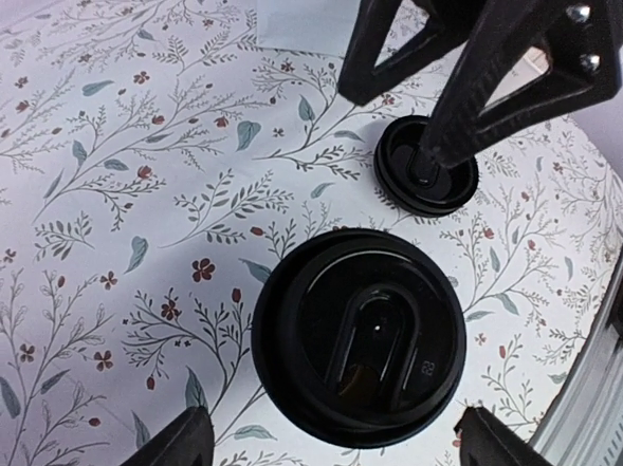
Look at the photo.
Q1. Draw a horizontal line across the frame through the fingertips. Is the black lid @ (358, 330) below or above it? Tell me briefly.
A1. The black lid @ (358, 330) appears above the fingertips in the frame.

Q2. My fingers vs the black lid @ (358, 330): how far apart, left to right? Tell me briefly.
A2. 0.007 m to the right or so.

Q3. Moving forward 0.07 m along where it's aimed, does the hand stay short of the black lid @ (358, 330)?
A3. no

